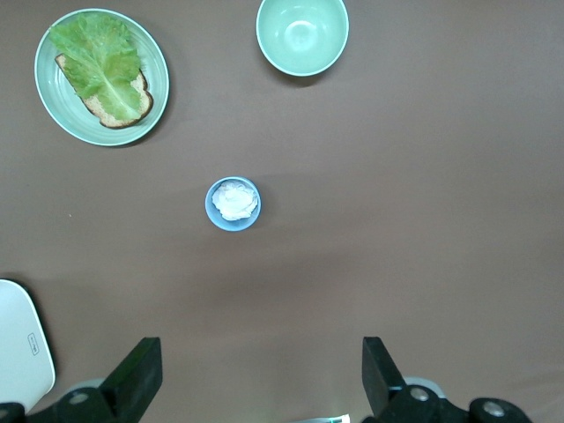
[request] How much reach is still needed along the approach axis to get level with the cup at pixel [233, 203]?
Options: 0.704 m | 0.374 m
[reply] 0.374 m
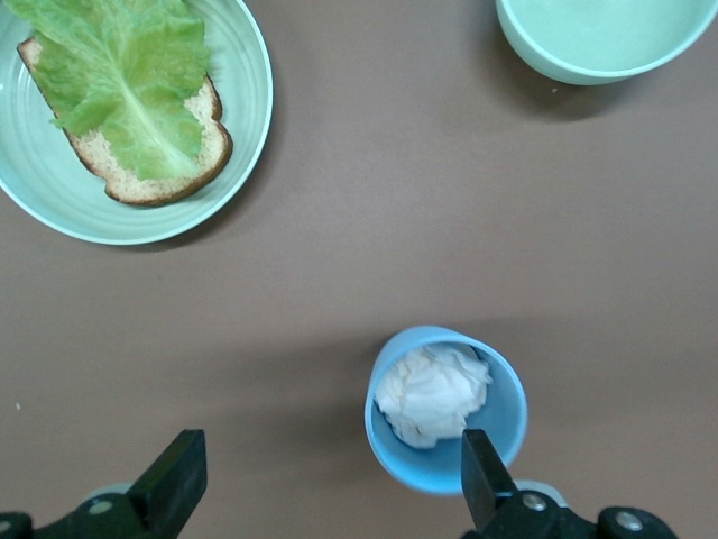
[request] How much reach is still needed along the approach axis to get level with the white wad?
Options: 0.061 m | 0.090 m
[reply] 0.090 m
